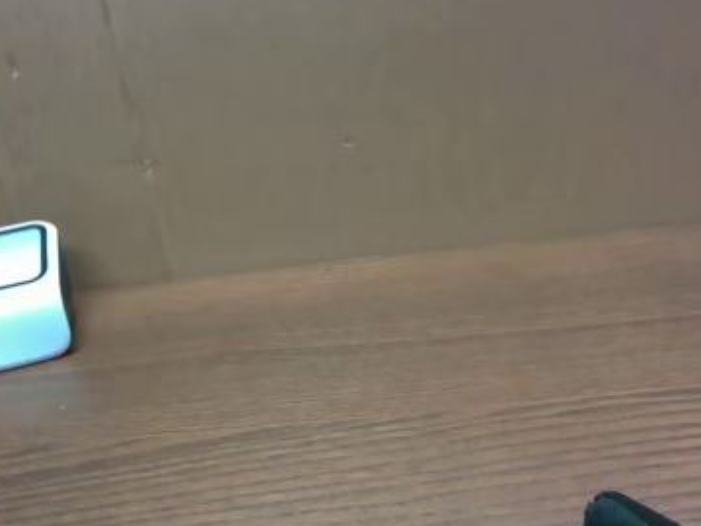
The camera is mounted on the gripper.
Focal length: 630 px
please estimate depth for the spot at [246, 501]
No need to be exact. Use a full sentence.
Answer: The picture puts the spot at [246, 501] at a depth of 346 millimetres.
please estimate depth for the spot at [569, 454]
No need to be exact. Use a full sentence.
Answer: The picture puts the spot at [569, 454] at a depth of 362 millimetres.
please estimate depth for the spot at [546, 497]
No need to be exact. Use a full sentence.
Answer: The picture puts the spot at [546, 497] at a depth of 334 millimetres.
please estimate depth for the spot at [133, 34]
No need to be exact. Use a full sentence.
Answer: The picture puts the spot at [133, 34] at a depth of 545 millimetres.
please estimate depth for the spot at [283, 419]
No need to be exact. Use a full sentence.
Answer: The picture puts the spot at [283, 419] at a depth of 411 millimetres.
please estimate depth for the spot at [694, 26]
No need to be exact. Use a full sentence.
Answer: The picture puts the spot at [694, 26] at a depth of 571 millimetres.
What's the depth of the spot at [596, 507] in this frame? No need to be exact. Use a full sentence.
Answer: The camera sees the spot at [596, 507] at a depth of 95 millimetres.
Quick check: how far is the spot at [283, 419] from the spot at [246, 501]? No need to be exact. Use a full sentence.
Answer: distance from the spot at [283, 419] to the spot at [246, 501] is roughly 73 millimetres
